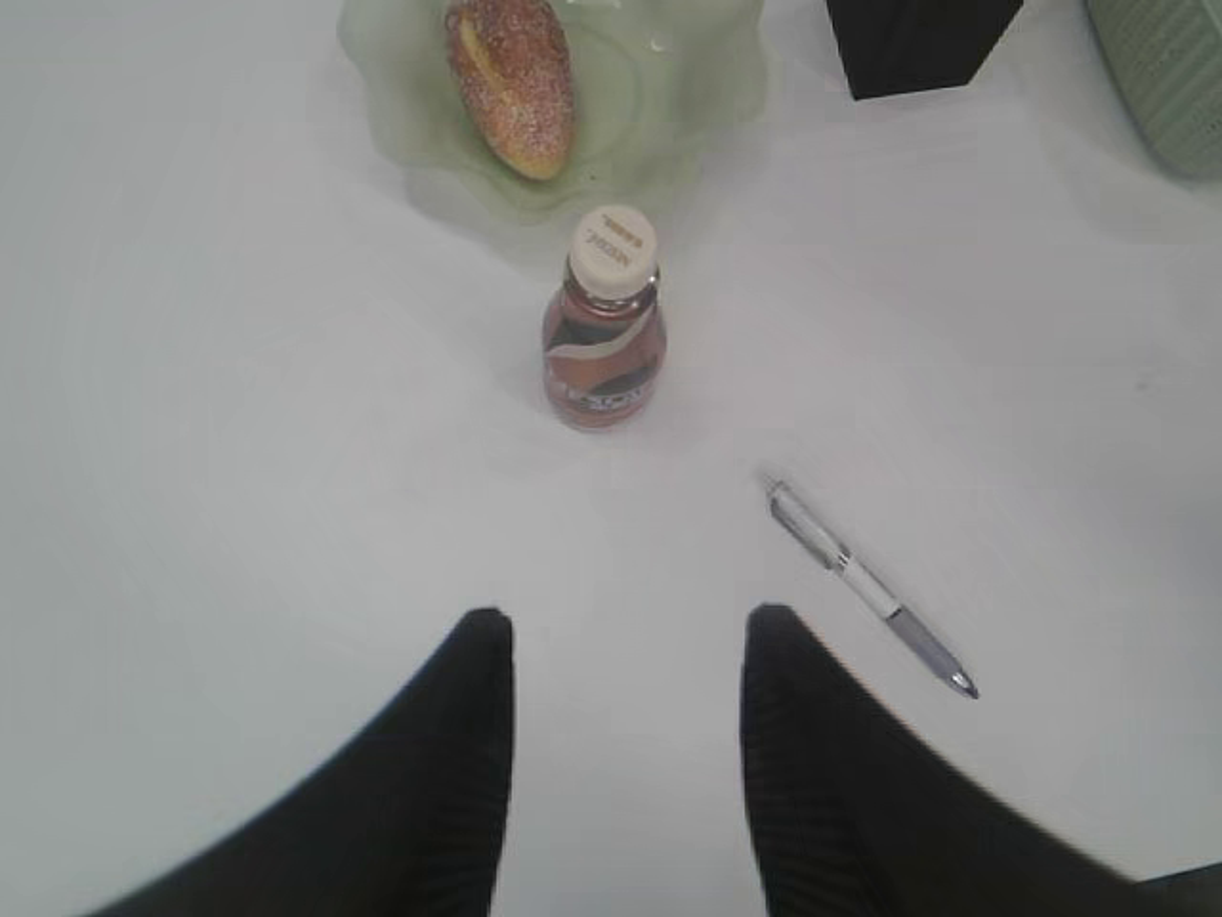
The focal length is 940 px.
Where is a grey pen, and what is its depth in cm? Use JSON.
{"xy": [787, 507], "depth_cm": 47.6}
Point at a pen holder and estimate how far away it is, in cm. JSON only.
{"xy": [902, 46], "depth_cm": 50.8}
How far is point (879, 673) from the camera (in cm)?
46.1
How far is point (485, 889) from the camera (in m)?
0.099
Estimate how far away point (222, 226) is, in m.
0.506
